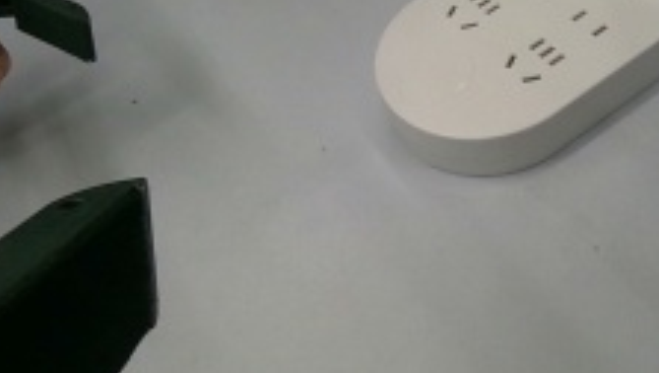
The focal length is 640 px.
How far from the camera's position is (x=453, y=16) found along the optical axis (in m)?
0.294

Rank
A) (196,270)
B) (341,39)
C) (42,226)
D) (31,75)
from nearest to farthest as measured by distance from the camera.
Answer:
(42,226), (196,270), (341,39), (31,75)

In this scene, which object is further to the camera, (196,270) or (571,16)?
(196,270)

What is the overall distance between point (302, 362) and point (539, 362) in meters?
0.092

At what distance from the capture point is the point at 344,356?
0.258 metres

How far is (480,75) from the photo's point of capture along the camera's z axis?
0.271 metres

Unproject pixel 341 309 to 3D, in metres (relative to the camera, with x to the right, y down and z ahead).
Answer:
(0.006, 0.050, 0.269)

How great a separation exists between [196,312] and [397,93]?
0.130 m

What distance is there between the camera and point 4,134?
39.5 centimetres

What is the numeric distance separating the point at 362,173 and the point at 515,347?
106 mm

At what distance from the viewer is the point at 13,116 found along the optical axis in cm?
40.1

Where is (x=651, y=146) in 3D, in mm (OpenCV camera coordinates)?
(137, -17, 260)

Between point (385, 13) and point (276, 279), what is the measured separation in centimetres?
16.1

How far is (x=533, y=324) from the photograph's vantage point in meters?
0.239

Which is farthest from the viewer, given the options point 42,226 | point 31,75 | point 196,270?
point 31,75

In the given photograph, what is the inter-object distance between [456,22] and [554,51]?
4.9 cm

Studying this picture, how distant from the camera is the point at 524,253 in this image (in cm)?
25.5

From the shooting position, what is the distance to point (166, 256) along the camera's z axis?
0.312m

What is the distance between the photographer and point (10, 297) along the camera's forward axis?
0.068m

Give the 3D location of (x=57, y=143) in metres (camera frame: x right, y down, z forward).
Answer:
(-0.151, -0.025, 0.377)

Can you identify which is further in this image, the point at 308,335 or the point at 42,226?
the point at 308,335

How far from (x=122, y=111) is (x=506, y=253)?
0.764 feet

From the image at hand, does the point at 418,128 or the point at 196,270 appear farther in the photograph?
the point at 196,270
